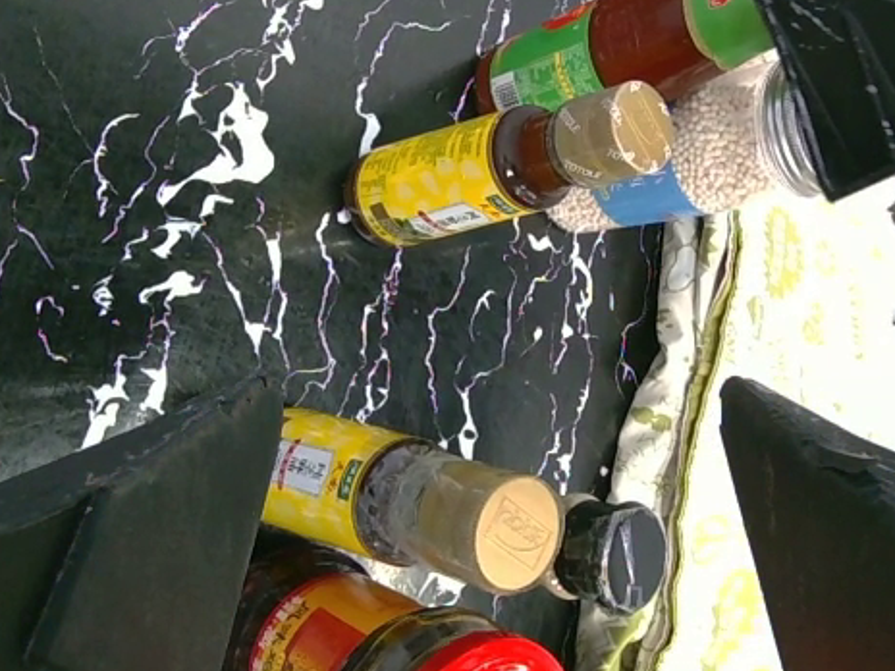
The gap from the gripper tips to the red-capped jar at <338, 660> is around 120 mm.
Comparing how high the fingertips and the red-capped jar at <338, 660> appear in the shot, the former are higher.
